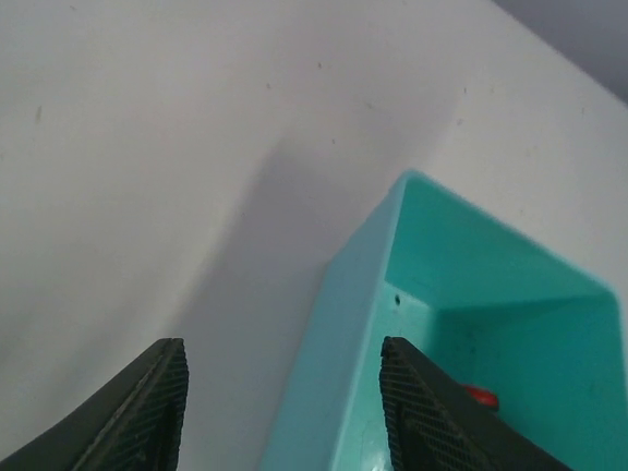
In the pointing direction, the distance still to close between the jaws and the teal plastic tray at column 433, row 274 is 10.0 centimeters.
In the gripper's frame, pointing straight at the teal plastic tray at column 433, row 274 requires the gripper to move down.
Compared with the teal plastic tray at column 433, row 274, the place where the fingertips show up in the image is lower.
